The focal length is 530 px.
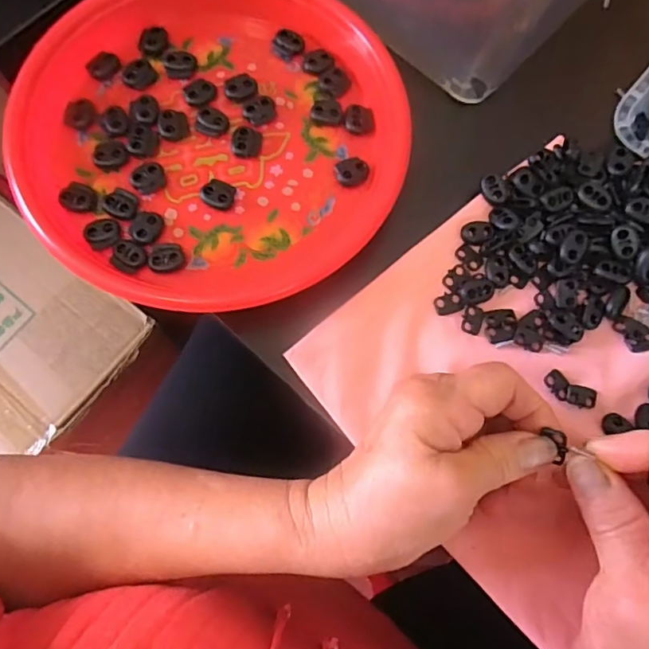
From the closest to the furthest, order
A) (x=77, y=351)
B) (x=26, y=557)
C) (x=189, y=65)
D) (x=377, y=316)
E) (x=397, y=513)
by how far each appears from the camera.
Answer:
(x=397, y=513) < (x=26, y=557) < (x=377, y=316) < (x=189, y=65) < (x=77, y=351)

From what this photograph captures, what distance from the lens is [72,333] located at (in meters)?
0.567

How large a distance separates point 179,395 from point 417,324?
28.9cm

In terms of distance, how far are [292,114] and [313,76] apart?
0.105 feet

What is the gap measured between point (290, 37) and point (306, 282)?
182mm

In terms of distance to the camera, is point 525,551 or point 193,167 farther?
point 193,167

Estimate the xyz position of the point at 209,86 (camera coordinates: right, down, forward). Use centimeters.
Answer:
(-7.6, -15.7, 35.6)

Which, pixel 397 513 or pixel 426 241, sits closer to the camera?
pixel 397 513

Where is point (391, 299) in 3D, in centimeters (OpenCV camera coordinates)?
(4.0, -1.5, 32.3)

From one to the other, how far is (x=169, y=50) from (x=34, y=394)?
0.378 meters

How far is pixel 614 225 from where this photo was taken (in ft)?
1.067

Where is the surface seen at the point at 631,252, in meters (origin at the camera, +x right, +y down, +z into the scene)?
(0.182, -0.043, 0.322)

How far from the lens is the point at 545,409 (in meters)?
0.253

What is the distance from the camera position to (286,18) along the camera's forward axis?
0.368 metres

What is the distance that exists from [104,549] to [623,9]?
1.638 ft

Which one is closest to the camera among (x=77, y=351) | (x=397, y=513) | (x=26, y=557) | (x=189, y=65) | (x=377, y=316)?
(x=397, y=513)

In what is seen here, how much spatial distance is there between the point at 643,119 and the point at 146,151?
1.039ft

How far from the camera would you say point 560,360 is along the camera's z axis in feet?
1.040

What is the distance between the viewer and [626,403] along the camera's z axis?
0.311 m

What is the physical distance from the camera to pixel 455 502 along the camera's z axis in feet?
0.707

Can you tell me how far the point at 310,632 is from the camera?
281 millimetres

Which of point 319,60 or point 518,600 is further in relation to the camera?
point 319,60

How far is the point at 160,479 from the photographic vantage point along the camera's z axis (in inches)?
10.51
